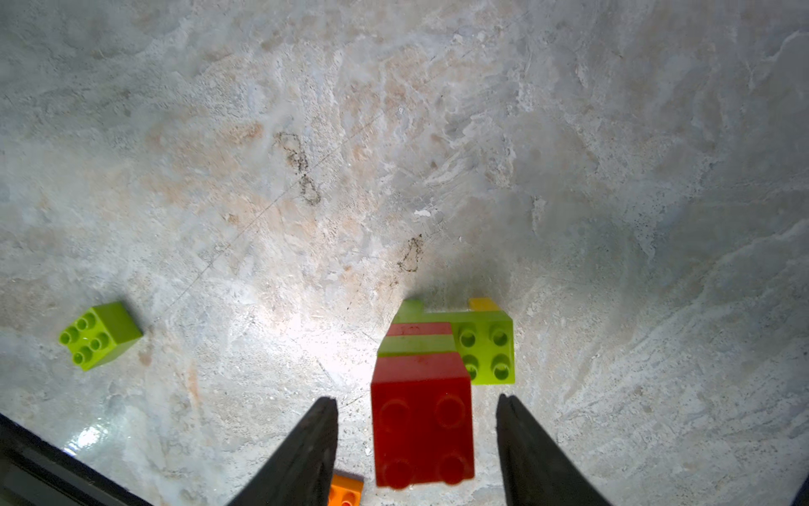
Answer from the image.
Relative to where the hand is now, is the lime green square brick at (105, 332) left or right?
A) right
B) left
B) left
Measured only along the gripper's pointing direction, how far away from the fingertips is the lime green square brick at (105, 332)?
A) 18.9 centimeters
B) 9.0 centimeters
B) 9.0 centimeters
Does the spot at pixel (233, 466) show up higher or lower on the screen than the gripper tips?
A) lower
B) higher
A) lower
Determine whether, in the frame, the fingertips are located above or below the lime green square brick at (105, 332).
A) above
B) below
B) below
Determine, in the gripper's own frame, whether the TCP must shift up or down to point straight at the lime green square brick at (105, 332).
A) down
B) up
A) down
